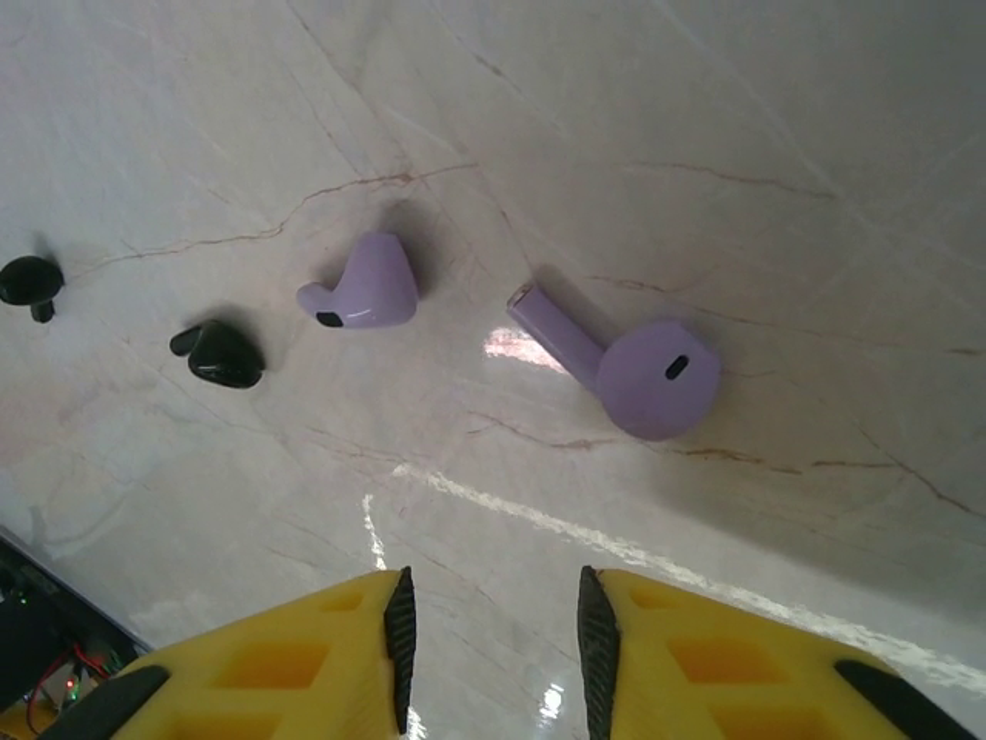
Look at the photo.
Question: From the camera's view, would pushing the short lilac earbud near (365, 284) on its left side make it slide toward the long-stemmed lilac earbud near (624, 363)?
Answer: Yes

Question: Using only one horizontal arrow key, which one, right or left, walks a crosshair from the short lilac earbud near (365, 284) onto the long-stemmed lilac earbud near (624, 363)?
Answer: Right

